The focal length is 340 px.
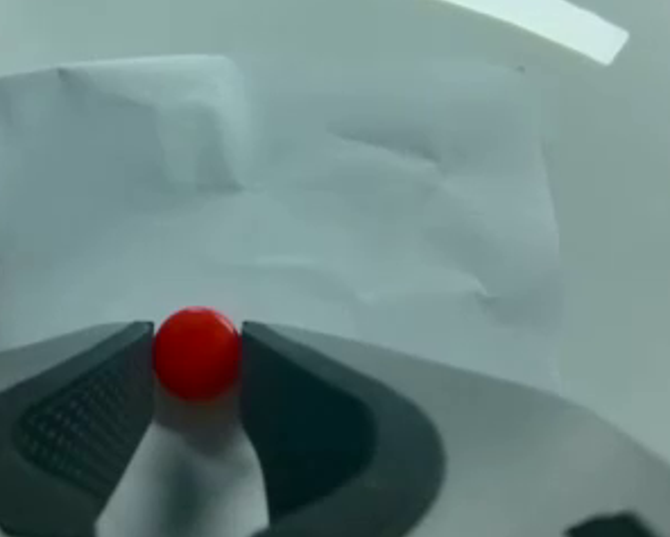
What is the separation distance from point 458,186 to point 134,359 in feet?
0.413

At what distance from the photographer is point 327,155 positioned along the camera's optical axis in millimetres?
128

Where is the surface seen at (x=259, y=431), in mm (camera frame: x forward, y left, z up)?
(113, 21, -54)

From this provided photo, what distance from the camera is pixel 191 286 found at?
0.115 m

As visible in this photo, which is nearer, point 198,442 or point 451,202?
point 198,442

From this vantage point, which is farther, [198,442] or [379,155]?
[379,155]

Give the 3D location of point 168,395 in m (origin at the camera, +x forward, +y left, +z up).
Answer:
(0.118, 0.056, -0.049)

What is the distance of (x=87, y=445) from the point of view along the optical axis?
0.239ft

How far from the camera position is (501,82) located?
5.67 inches

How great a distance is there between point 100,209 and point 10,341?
0.068 metres

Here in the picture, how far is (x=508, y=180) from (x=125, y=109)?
0.158 m

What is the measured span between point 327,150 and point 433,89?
0.056m

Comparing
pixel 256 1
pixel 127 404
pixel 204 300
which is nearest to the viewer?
pixel 127 404

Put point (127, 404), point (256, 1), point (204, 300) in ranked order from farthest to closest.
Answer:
point (256, 1) > point (204, 300) > point (127, 404)

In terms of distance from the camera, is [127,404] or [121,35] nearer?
[127,404]

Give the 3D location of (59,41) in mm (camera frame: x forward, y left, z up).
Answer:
(119, 150, 123)

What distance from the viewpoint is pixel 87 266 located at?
0.358ft

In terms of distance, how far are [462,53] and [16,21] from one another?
0.908ft

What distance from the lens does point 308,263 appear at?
0.122 meters

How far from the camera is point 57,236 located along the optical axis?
0.106 meters

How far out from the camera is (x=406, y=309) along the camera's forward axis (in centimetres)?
12.5

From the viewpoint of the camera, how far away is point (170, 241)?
0.116 meters

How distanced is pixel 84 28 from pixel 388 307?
21.0 cm
